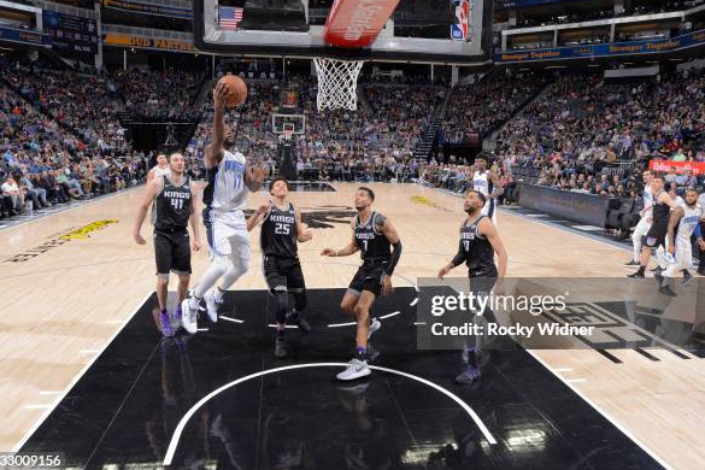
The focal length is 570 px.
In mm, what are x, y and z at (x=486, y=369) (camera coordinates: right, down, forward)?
(1260, 1265, 5348)

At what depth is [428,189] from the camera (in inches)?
1027

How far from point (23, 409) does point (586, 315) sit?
605cm

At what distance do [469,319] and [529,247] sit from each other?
6672 millimetres

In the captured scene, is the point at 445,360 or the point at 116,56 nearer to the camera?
the point at 445,360

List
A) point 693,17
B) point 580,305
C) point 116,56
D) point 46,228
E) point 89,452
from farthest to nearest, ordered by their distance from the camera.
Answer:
1. point 116,56
2. point 693,17
3. point 46,228
4. point 580,305
5. point 89,452

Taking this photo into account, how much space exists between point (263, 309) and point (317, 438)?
134 inches

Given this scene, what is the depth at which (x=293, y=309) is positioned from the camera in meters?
6.99

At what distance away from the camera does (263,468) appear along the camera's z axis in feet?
11.8

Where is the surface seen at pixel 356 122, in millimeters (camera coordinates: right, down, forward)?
(227, -7110, 35706)

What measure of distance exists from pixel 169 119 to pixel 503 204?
22.5 m

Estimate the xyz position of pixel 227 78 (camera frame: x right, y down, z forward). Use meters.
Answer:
(-1.09, -1.36, 4.93)

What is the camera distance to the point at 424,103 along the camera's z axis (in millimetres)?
39521

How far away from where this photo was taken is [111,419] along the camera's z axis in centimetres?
425

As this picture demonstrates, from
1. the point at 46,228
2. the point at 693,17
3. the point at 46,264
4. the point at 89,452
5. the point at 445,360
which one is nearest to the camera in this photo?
the point at 89,452

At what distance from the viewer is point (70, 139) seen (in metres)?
27.4

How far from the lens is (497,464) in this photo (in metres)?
3.70

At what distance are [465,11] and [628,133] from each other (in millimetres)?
18162

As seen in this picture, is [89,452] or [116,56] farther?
[116,56]

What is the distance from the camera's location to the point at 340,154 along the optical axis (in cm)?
3124

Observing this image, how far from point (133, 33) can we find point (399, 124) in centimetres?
1885

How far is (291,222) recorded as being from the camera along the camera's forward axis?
5.83 meters

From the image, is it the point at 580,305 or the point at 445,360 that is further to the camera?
the point at 580,305
